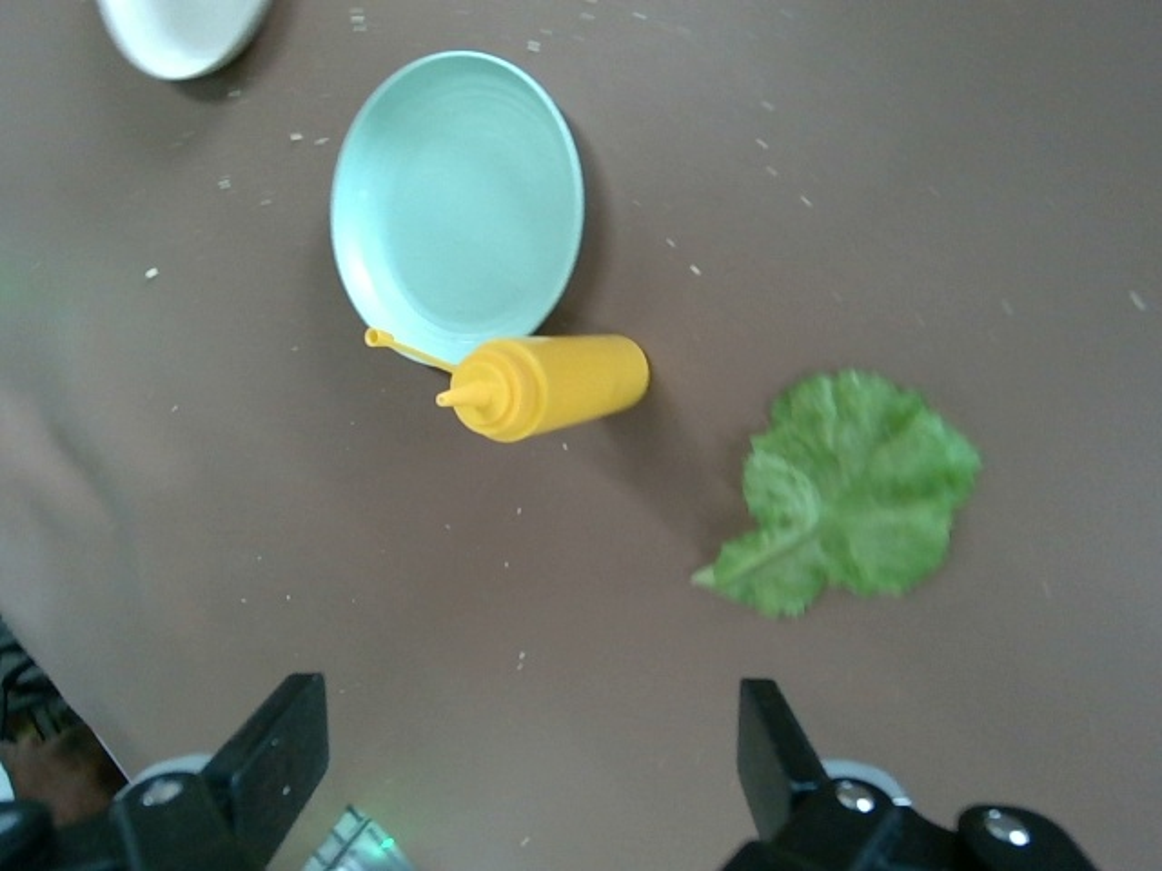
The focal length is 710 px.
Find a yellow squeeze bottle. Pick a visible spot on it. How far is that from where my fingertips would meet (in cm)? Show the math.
Where the fingertips would meet: at (539, 694), depth ≈ 16.4 cm
Yellow squeeze bottle: at (518, 389), depth ≈ 30.4 cm
Forward = object depth - fingertip depth = 30.4 - 16.4 = 14.0 cm
Right of the fingertips ≈ -1.8 cm
Down from the fingertips ≈ -8.1 cm
Straight-line distance = sqrt(forward^2 + right^2 + down^2) = sqrt(14.0^2 + (-1.8)^2 + (-8.1)^2) = 16.3 cm
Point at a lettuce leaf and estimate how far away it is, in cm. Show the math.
Position in the image: (857, 479)
Opposite edges: (799, 614), (896, 387)
Size in pixels = sqrt((896 - 799)^2 + (614 - 387)^2) = 247 px
True size ≈ 14.1 cm
Depth = focal length * true size / size in pixels = 710 * 14.1 / 247 = 40.5 cm
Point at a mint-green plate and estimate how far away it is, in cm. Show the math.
Position in the image: (458, 195)
Opposite edges: (403, 341), (514, 65)
Size in pixels = sqrt((514 - 403)^2 + (341 - 65)^2) = 297 px
True size ≈ 19.3 cm
Depth = focal length * true size / size in pixels = 710 * 19.3 / 297 = 46.1 cm
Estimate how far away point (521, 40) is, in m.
0.445
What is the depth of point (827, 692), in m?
0.417
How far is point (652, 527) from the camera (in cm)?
45.2
